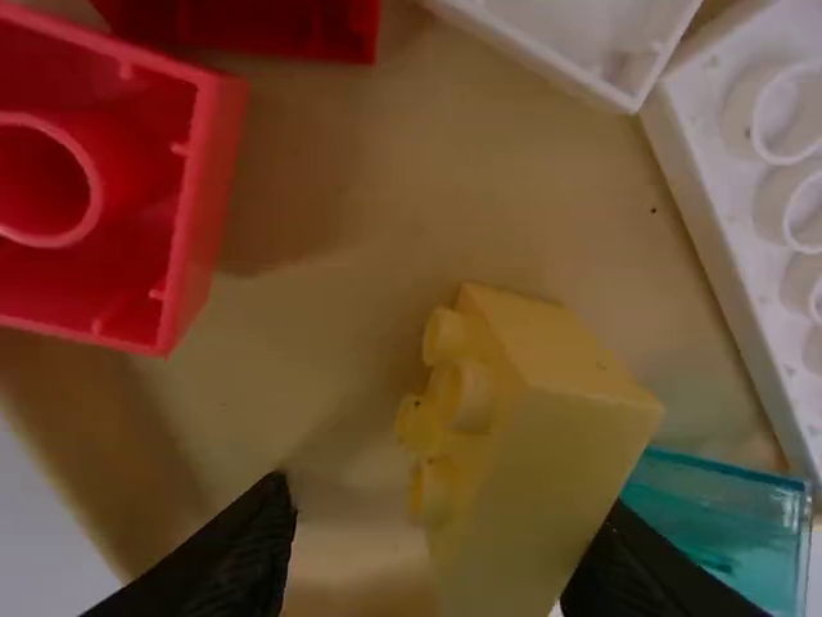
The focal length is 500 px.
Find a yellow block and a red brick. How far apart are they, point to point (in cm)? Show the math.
Yellow block: pixel (540, 426), depth ≈ 6.0 cm
Red brick: pixel (194, 193), depth ≈ 5.1 cm
Offset in the image plane ≈ 4.5 cm
Depth offset = 6.0 - 5.1 = 0.9 cm
Distance = √(offset in the image plane² + depth offset²) = √(4.5² + 0.9²) = 4.6 cm
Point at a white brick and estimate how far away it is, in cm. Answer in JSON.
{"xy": [758, 219], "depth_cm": 7.2}
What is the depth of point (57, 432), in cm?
7.4
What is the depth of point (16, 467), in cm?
8.8
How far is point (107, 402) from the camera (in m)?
0.079
